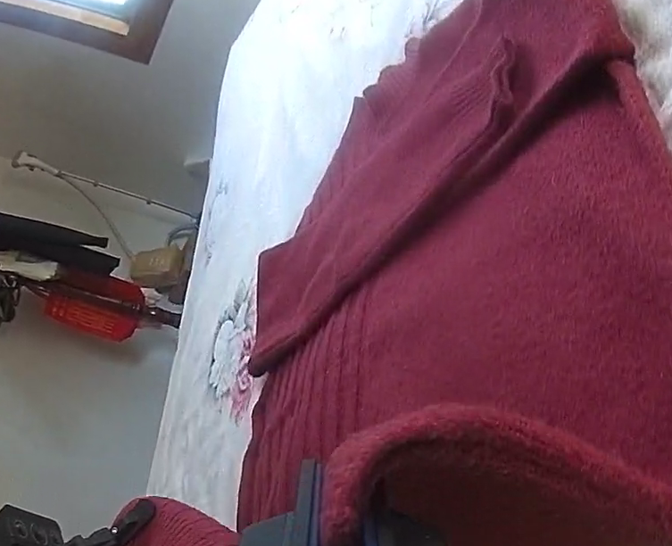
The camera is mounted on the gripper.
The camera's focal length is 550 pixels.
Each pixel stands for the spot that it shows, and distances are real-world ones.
From the point at (259, 425), how far is the point at (452, 204)?
About 0.308m.
So is the point at (259, 425) further from the camera than 0.4m, would you say?
Yes
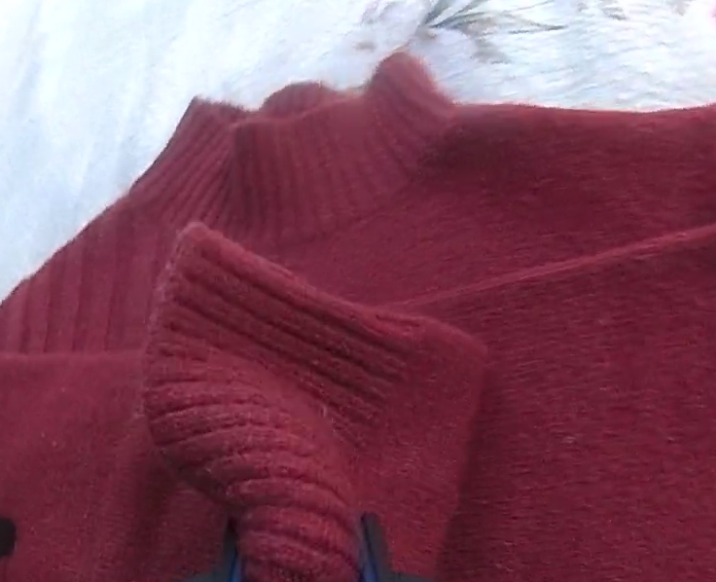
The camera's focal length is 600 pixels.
From the point at (37, 324), how far is the point at (85, 204)?
About 0.081m.
So is the point at (391, 262) further from the camera than 0.3m, would you say?
No
